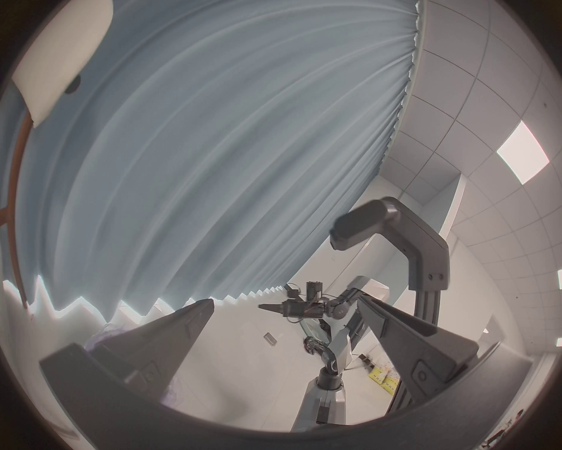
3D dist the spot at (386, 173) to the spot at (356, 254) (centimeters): 164.4
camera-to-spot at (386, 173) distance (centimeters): 248.0
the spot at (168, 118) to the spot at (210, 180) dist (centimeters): 21.9
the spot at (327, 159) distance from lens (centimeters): 82.1
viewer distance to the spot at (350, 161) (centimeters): 110.6
